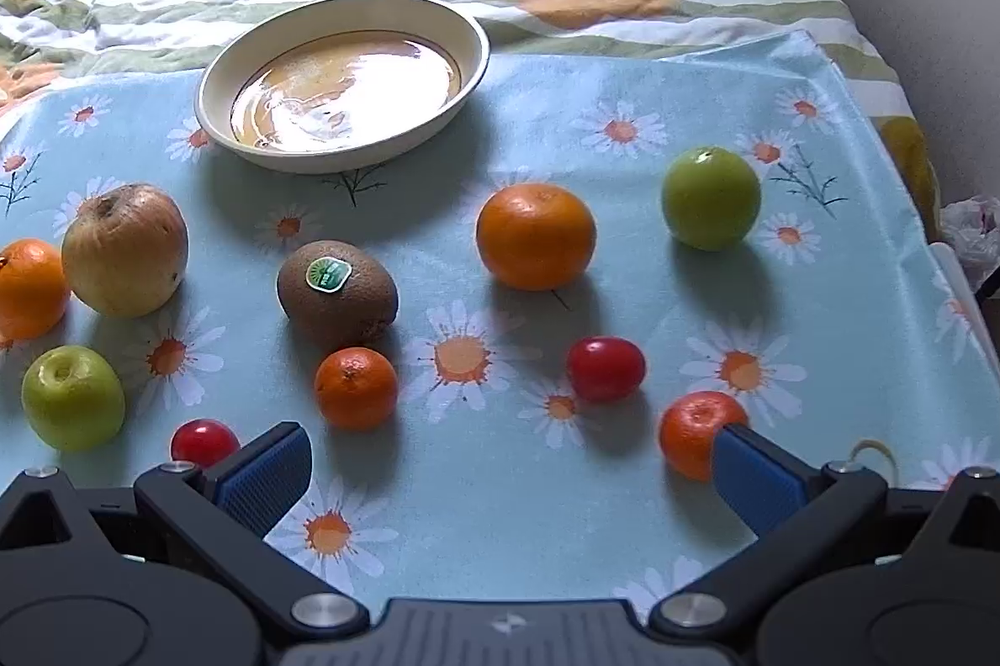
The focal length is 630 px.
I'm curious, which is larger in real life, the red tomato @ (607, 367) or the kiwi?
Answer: kiwi
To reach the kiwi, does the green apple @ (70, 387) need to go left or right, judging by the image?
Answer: right
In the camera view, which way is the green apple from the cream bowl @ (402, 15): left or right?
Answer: left
